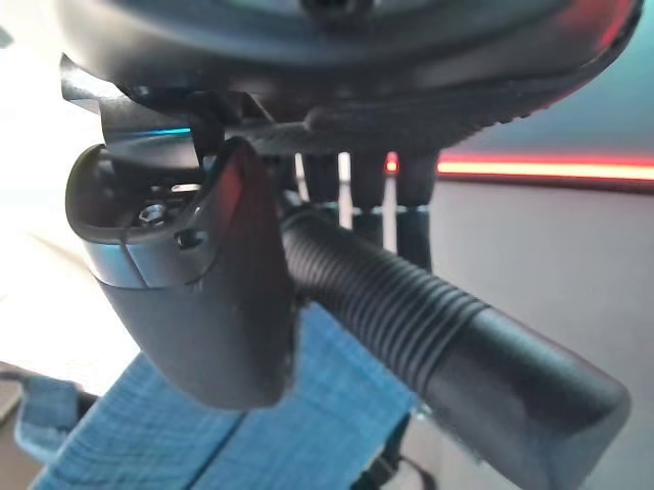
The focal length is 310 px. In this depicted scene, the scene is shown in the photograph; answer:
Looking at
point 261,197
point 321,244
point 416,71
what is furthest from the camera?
point 321,244

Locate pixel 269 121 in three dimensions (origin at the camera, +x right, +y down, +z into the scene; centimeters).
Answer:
(-1.3, -3.1, 7.2)

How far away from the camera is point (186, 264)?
6.0 centimetres

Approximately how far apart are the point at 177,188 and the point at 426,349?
0.224 ft

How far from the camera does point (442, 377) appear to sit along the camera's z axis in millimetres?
75

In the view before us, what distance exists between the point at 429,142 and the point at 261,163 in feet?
0.149

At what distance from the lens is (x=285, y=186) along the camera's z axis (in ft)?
0.368

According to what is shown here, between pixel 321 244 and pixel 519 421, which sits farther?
pixel 321 244

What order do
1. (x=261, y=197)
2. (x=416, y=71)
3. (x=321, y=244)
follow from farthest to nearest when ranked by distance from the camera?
(x=321, y=244)
(x=261, y=197)
(x=416, y=71)

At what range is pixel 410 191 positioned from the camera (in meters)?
0.115

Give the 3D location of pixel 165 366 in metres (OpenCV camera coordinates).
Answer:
(-0.041, 0.028, 0.078)

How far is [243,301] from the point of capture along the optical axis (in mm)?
71

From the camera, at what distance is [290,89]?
0.174ft

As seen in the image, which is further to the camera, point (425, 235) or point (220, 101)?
point (425, 235)

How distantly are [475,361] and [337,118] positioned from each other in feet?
0.207

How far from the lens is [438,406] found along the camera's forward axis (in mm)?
75

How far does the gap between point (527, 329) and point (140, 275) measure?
0.296 ft

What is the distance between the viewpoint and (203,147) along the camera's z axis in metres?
0.061

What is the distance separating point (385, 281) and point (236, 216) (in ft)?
0.146

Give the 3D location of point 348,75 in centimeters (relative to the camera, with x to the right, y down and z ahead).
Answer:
(0.4, -2.9, 5.0)

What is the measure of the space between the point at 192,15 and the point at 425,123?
0.047 metres

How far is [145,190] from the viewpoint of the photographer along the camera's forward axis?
0.203ft

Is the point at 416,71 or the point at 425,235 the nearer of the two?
the point at 416,71
